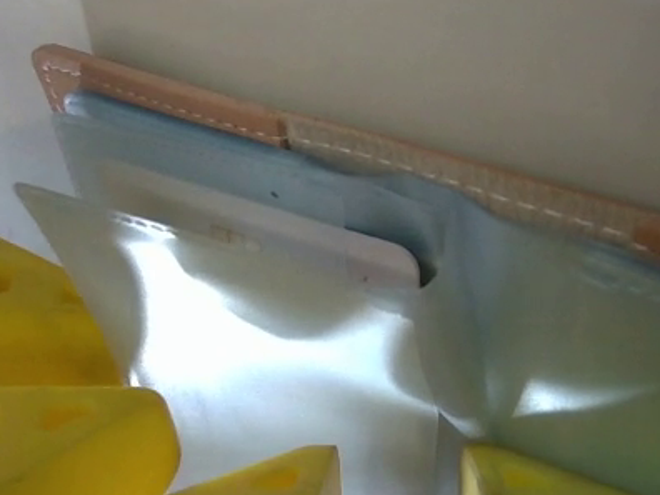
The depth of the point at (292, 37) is 8 cm.
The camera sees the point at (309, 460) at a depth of 8 cm.
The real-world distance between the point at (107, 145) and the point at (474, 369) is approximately 6 cm.
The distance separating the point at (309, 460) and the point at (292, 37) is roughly 5 cm.
